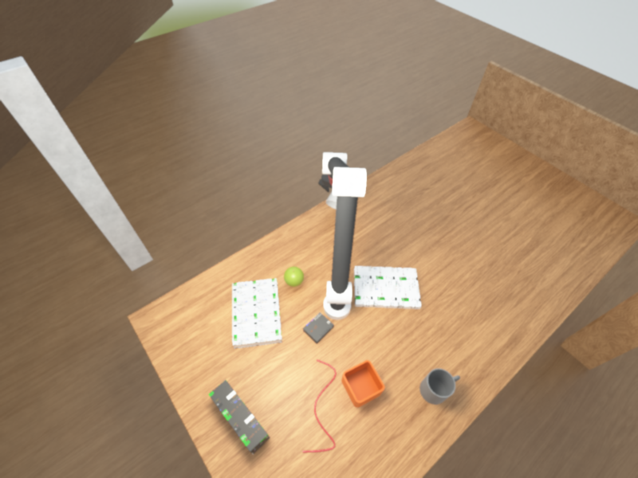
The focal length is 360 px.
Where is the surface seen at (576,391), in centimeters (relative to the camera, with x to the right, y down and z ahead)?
(140.3, 83.0, 197.6)

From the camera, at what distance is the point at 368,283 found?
136.2cm

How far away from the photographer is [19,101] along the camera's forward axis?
140.8 cm

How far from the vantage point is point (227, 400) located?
41.96 inches

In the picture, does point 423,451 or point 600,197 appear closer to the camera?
point 423,451

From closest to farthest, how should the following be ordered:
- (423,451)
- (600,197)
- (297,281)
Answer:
(423,451), (297,281), (600,197)

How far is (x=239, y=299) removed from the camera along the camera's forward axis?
1301 millimetres

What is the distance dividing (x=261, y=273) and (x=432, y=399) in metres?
0.73

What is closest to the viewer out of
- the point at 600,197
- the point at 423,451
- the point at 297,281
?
the point at 423,451

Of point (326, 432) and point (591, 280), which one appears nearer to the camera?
point (326, 432)

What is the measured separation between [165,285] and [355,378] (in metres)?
1.59

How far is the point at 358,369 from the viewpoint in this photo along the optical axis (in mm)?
1169

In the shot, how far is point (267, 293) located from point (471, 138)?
4.474 ft

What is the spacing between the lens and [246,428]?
3.358ft

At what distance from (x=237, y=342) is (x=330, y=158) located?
689 millimetres

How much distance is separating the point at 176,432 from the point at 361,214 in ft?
4.68

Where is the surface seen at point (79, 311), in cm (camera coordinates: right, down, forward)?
(-145.3, 43.8, 220.3)

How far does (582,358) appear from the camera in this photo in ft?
6.69

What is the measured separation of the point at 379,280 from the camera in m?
1.37

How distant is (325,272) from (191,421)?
0.67m

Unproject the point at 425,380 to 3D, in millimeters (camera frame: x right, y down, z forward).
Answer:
(324, 431, 1106)

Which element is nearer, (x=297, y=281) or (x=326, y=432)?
(x=326, y=432)

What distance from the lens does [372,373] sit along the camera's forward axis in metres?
1.16
